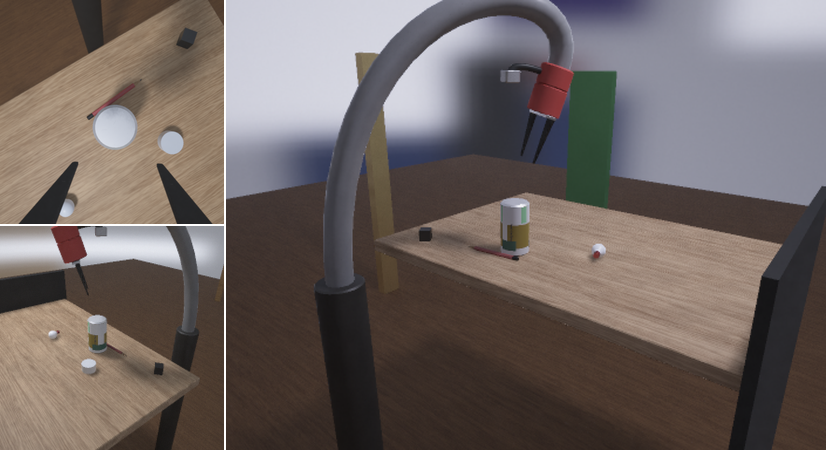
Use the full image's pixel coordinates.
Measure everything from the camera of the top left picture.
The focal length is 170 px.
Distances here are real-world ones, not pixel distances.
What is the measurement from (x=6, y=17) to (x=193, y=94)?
1391 millimetres

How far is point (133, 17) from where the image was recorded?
1.244 metres

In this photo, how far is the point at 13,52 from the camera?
1.220m

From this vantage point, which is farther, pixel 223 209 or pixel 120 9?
pixel 120 9

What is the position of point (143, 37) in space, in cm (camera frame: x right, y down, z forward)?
(6.8, -16.3, 38.1)

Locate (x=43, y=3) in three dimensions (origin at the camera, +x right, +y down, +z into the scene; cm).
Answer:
(-48.4, -76.4, 123.4)

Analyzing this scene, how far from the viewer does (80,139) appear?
37.2cm

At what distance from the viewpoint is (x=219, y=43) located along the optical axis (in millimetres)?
384

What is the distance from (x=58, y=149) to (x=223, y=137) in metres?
0.356

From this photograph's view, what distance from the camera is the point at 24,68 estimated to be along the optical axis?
47.97 inches

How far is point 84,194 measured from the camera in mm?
369

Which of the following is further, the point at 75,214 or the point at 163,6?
the point at 163,6

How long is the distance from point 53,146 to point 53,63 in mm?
990

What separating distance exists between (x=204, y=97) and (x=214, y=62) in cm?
8.1

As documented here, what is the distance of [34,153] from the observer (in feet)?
1.212

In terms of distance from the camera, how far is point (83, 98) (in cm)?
37.5
